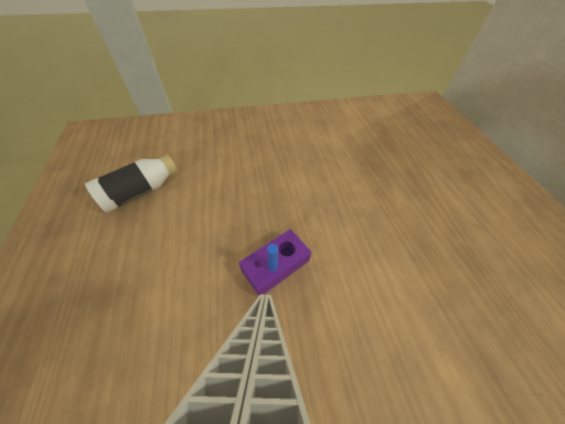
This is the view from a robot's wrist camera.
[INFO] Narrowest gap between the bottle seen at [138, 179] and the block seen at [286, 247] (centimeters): 18.6 cm
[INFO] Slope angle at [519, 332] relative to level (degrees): 0°
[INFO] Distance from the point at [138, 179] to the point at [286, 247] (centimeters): 23.2 cm
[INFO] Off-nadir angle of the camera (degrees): 36°
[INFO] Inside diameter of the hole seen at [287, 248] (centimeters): 2.1 cm
